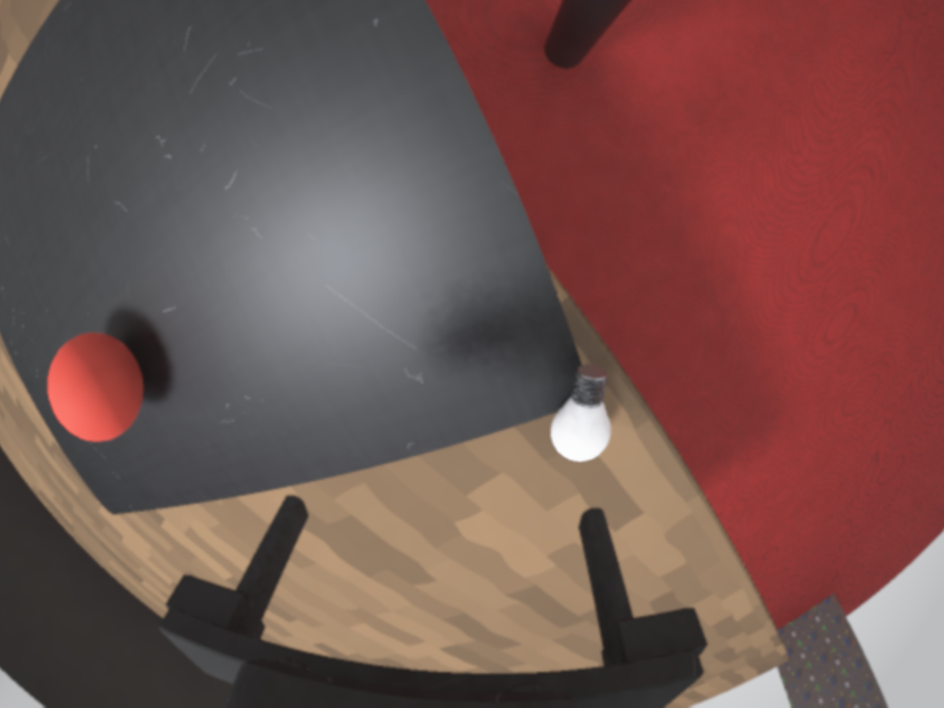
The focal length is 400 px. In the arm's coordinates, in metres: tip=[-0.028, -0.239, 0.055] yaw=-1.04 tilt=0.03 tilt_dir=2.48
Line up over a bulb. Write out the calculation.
Bulb: pixel (583, 417)
Spot straight below the gripper: (461, 381)
Error right in the image ≈ 0.045 m
Error up in the image ≈ -0.004 m
Image right, in the arm's axes = (cos(yaw), sin(yaw)) = (cos(-1.04), sin(-1.04)) = (0.506, -0.862)
Image up, in the arm's axes = (-sin(yaw), cos(yaw)) = (0.862, 0.506)
Move = error right × image right + error up × image up = 0.045 × (0.506, -0.862) + (-0.004) × (0.862, 0.506) = (0.019, -0.041) m
Goal = tip + move = (-0.028, -0.239) + (0.019, -0.041) = (-0.009, -0.280) m
Length of the move = √(0.019² + (-0.041)²) = 0.045 m
Lined up before moving (within 0.02 m)? 0.045 ≥ 0.02, so no
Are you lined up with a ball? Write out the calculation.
Ball: pixel (95, 387)
Spot straight below the gripper: (461, 381)
Error right in the image ≈ -0.166 m
Error up in the image ≈ 0.006 m
Image right, in the arm's axes = (cos(yaw), sin(yaw)) = (cos(-1.04), sin(-1.04)) = (0.506, -0.862)
Image up, in the arm's axes = (-sin(yaw), cos(yaw)) = (0.862, 0.506)
Move = error right × image right + error up × image up = -0.166 × (0.506, -0.862) + 0.006 × (0.862, 0.506) = (-0.079, 0.146) m
Goal = tip + move = (-0.028, -0.239) + (-0.079, 0.146) = (-0.107, -0.093) m
Length of the move = √((-0.079)² + 0.146²) = 0.166 m
Lined up (within 0.02 m)? 0.166 ≥ 0.02, so no
